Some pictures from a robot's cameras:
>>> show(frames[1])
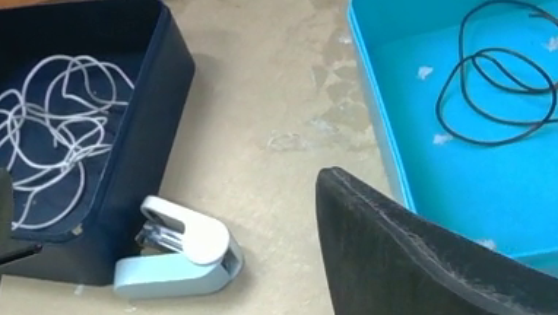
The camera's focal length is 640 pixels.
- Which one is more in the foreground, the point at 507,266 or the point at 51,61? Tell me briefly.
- the point at 507,266
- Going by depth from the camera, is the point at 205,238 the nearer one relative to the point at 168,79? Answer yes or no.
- Yes
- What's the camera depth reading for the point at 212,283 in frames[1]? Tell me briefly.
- Depth: 13.2 inches.
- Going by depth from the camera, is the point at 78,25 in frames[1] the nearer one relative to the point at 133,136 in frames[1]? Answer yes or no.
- No
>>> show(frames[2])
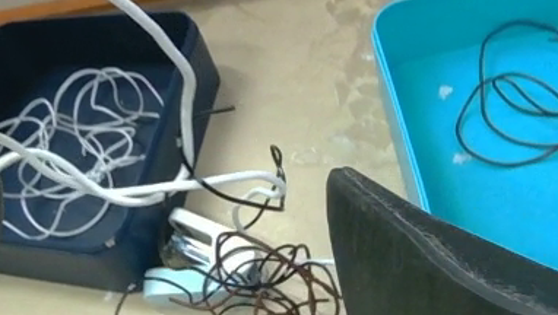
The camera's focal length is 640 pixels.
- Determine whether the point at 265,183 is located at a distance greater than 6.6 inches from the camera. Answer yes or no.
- Yes
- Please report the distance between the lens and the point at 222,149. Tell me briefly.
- About 16.9 inches from the camera.
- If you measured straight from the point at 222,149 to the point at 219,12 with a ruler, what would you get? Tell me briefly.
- It comes to 5.4 inches.
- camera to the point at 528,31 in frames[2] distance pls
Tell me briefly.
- I'd say 16.6 inches.
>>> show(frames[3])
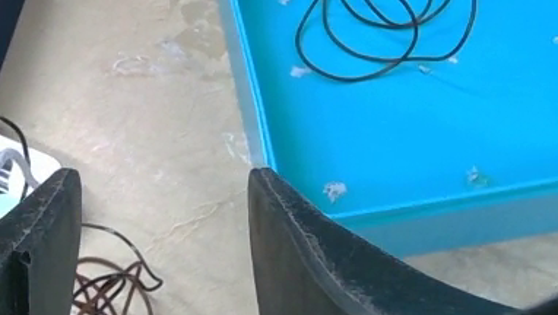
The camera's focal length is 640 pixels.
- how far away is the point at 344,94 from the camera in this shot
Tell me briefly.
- Roughly 12.8 inches.
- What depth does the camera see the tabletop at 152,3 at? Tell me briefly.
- Close to 13.9 inches.
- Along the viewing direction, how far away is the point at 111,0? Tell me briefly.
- 13.9 inches or so.
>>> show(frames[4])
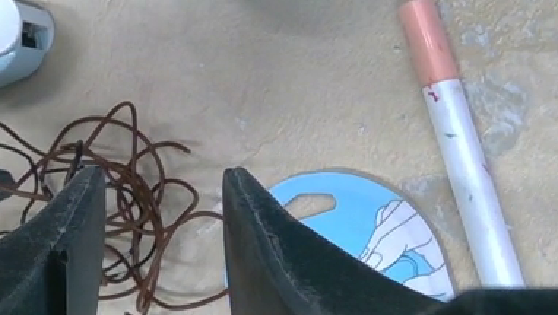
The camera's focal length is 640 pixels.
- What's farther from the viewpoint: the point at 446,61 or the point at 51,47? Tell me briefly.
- The point at 51,47 is further.
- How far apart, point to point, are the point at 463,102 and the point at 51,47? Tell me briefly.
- Estimated: 6.6 inches.
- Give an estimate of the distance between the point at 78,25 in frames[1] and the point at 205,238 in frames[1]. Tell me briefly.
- About 8.3 inches, straight-line.
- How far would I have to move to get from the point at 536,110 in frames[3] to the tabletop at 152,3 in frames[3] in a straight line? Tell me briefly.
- Best guess: 8.1 inches.
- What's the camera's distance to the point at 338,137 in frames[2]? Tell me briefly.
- Its depth is about 16.3 inches.
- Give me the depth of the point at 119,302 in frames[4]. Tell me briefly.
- 10.4 inches.
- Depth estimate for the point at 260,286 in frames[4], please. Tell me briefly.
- The point at 260,286 in frames[4] sits about 3.4 inches away.
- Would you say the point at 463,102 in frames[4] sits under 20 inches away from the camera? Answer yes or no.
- Yes
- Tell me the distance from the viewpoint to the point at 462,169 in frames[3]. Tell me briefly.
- Approximately 12.2 inches.
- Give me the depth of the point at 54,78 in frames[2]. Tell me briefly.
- 19.8 inches or so.
